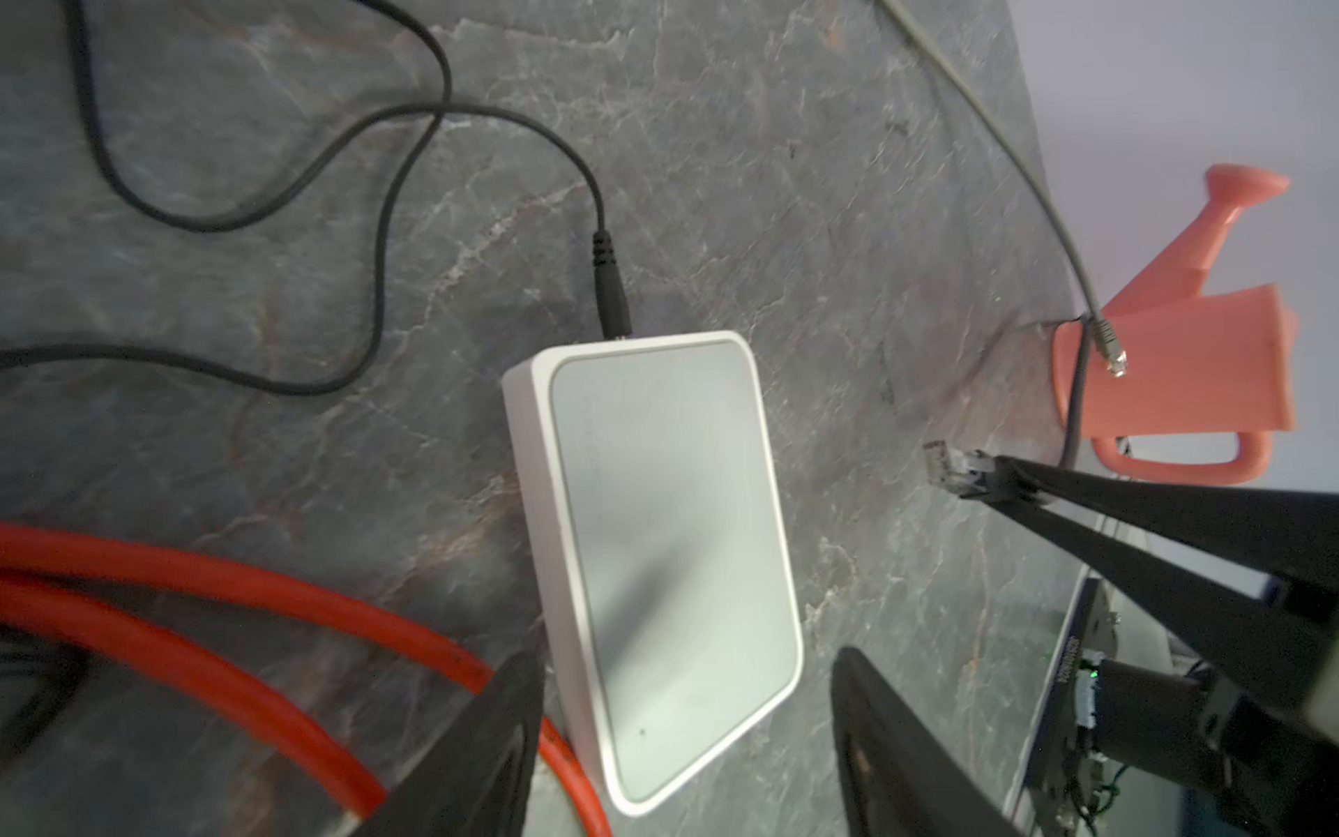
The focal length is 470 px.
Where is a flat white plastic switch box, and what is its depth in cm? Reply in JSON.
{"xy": [651, 508], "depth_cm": 11.8}
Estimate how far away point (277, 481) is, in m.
0.092
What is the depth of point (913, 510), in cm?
23.6
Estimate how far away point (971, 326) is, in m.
0.296
